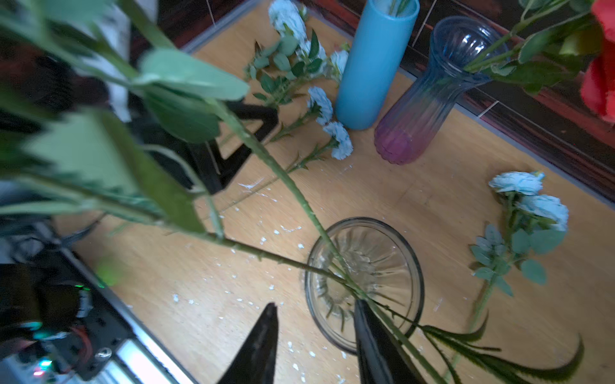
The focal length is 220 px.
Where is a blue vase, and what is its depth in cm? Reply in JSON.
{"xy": [383, 31], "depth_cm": 30.4}
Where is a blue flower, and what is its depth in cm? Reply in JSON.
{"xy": [522, 181], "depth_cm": 40.7}
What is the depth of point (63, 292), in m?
0.296
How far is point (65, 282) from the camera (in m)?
0.317
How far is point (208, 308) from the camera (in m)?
0.344
